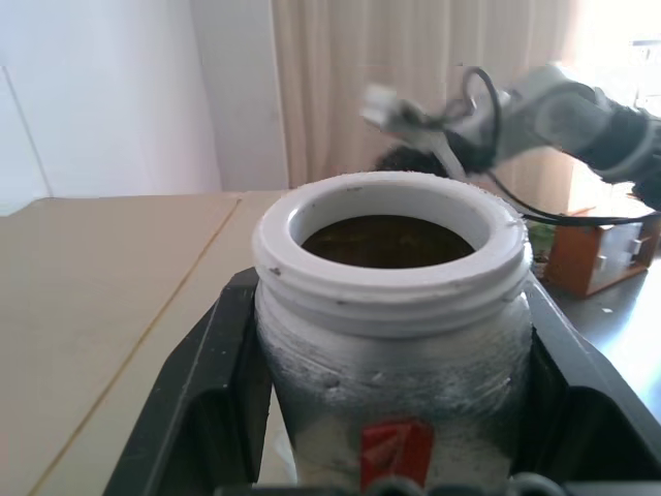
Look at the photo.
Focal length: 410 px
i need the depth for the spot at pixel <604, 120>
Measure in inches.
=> 12.7 inches
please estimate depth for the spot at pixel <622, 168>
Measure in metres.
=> 0.340 metres
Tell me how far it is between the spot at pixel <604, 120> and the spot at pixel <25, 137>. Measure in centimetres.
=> 89.2 centimetres
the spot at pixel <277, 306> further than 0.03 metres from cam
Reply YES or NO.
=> YES
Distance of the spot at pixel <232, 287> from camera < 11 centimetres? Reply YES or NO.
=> YES
